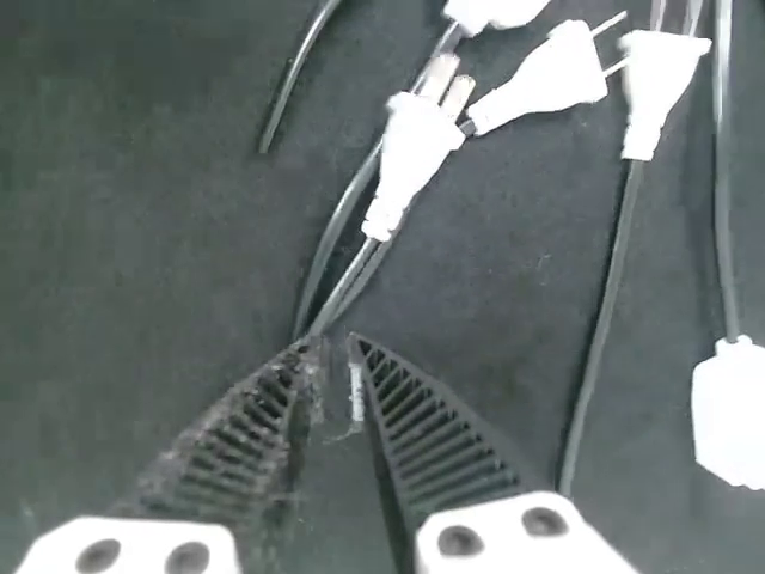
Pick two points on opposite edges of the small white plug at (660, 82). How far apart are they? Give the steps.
Physical size ≈ 3.9 cm
Edge pixels: (652, 158), (666, 33)
Size in the image = √((666 − 652)² + (158 − 33)²) = 126 px
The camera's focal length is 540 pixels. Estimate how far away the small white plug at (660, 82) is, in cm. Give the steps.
Distance from the camera = focal length × physical size / size in the image = 540 × 3.9 / 126 = 16.7 cm
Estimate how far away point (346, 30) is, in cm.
15.3
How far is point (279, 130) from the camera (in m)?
0.155
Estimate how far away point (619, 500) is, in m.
0.220
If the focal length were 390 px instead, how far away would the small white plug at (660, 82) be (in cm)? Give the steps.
Distance from the camera = focal length × physical size / size in the image = 390 × 3.9 / 126 = 12.1 cm
